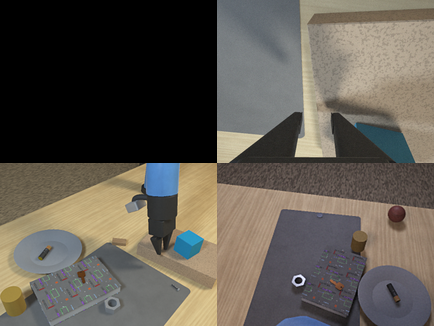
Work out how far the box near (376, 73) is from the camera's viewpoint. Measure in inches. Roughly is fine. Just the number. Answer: 4
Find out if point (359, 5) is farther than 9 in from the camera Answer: No.
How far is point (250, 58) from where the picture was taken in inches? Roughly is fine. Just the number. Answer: 6
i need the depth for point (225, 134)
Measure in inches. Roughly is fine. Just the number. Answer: 9
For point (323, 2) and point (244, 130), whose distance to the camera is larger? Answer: point (244, 130)
